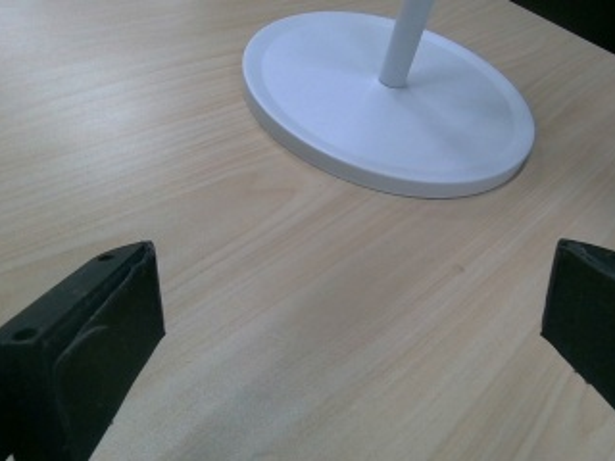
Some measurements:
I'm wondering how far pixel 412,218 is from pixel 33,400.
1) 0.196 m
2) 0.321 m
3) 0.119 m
1
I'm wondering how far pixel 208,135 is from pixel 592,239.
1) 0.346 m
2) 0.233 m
2
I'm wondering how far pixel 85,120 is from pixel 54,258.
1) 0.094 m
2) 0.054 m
1
